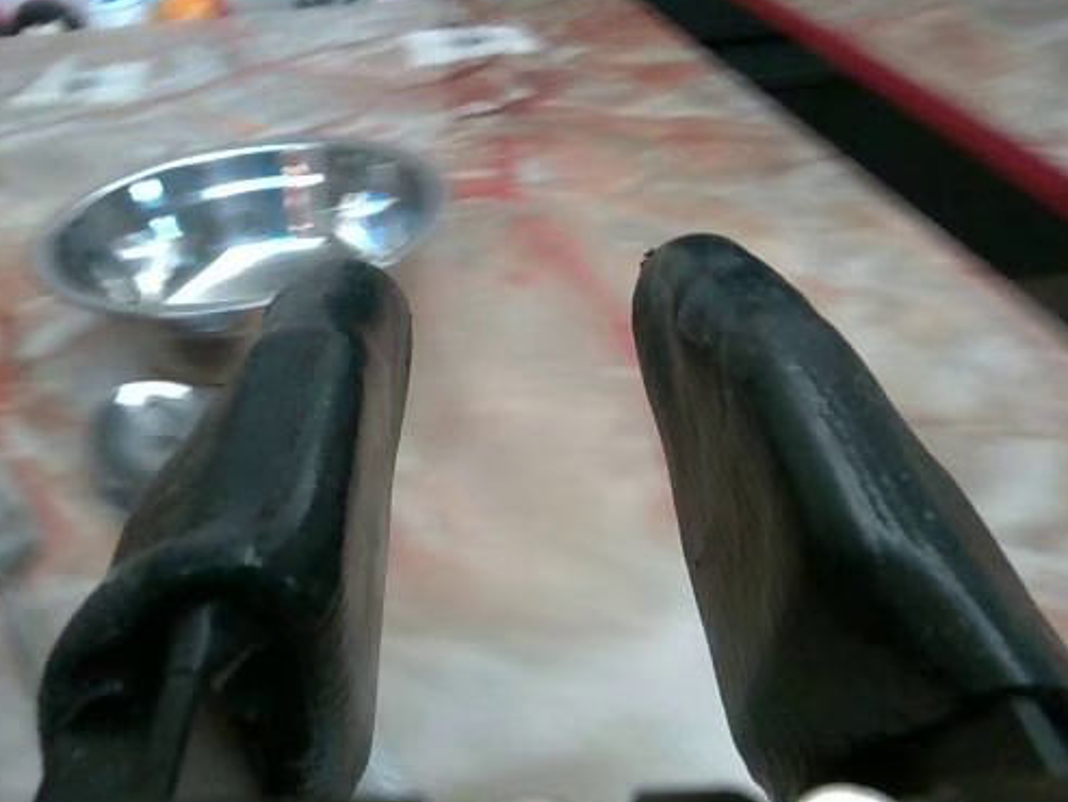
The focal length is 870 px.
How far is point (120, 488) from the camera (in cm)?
27.1
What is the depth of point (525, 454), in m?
0.286
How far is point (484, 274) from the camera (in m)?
0.387
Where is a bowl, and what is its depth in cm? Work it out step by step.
Pixel: (243, 224)
Opposite edges: (64, 292), (425, 171)
Size in pixels = √((425 − 64)² + (292 − 171)²) = 381 px
Actual size ≈ 15.1 cm
Distance = focal length × actual size ÷ size in pixels = 870 × 15.1 ÷ 381 = 34.5 cm
